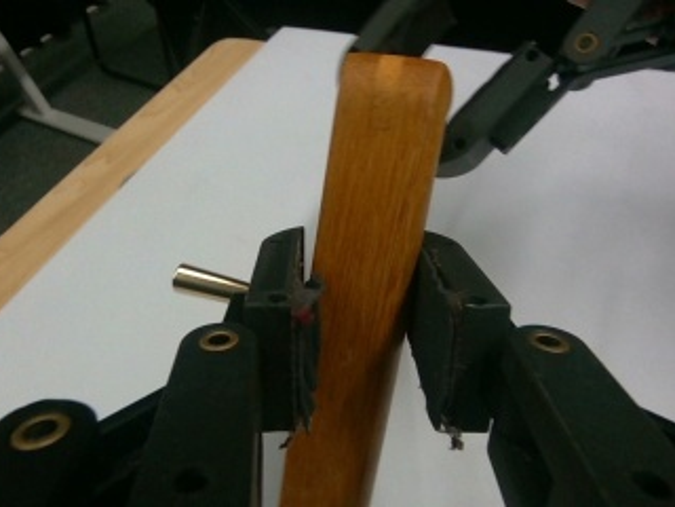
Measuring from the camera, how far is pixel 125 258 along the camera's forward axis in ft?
1.061

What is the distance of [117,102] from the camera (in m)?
1.604

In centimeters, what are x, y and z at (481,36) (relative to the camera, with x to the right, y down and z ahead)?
(14.6, -22.0, 47.2)

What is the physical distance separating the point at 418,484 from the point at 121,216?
283 millimetres

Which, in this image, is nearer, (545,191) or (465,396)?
(465,396)

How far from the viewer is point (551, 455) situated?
55mm

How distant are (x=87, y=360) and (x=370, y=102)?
265 millimetres

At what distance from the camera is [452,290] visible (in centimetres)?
7.8

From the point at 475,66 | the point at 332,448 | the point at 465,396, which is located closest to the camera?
the point at 465,396

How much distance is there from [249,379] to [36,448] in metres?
0.026

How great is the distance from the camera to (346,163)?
88 mm

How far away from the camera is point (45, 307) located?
11.90 inches

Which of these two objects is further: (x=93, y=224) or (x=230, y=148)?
(x=230, y=148)

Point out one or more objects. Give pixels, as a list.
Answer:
- short brass-coloured pin (207, 282)

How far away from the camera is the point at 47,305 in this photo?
0.994ft

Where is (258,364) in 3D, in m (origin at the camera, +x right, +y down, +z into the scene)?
(-0.012, 0.017, 0.068)

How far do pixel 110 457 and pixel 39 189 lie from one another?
5.319 ft

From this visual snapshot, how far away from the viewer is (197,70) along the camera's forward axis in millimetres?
517
